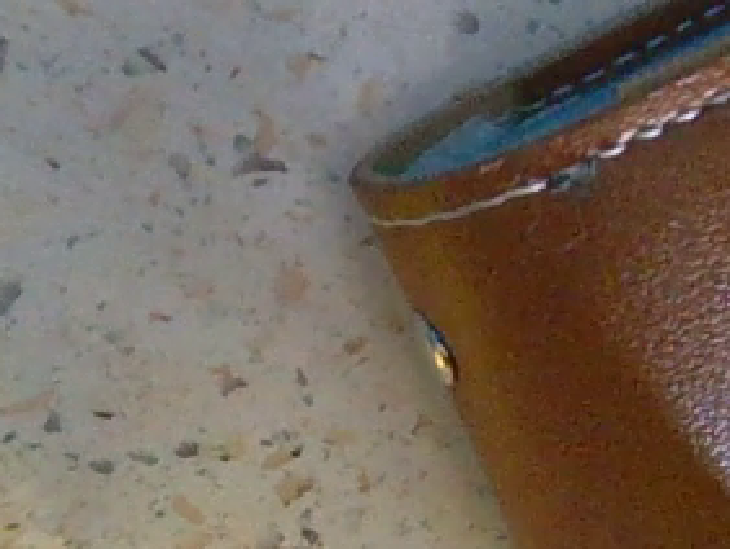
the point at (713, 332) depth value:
8 centimetres
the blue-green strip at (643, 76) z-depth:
7 centimetres
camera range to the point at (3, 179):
8 centimetres
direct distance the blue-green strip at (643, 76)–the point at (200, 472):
5 centimetres
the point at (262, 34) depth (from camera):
8 centimetres
